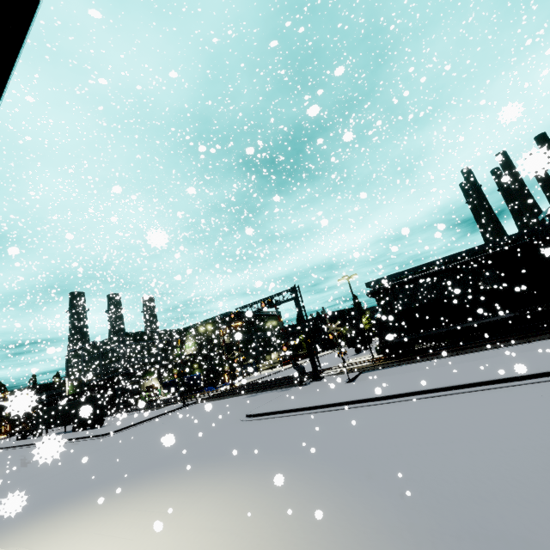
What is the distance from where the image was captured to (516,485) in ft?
17.3

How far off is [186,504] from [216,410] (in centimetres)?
1709

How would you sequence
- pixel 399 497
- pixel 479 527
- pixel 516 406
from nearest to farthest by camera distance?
pixel 479 527, pixel 399 497, pixel 516 406

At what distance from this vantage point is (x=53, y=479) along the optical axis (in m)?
14.2

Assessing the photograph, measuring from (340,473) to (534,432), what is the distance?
5.06 m

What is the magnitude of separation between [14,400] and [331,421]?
499 inches

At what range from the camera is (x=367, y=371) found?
23766mm

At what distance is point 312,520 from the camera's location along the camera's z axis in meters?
5.72

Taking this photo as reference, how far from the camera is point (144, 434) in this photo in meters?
21.0

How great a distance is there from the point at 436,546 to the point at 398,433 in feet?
16.8

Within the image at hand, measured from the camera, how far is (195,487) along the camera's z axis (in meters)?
8.86

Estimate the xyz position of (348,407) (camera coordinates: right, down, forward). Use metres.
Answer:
(3.66, 6.61, 13.70)

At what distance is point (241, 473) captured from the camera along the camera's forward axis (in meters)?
9.01

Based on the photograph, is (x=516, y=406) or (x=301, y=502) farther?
(x=516, y=406)

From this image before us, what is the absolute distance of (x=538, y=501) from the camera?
472cm

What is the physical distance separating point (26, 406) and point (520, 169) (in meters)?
3.62

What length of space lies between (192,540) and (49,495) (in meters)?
10.5

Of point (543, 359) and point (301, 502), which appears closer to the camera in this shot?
point (301, 502)

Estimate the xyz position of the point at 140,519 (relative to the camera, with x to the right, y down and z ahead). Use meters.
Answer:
(-3.75, 6.82, 7.67)

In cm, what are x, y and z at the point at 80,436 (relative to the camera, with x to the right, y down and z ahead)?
(-1945, 1610, 2748)

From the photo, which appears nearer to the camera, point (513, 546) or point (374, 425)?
point (513, 546)

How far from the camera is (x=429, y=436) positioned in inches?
326

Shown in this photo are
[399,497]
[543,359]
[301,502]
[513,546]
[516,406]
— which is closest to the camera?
[513,546]
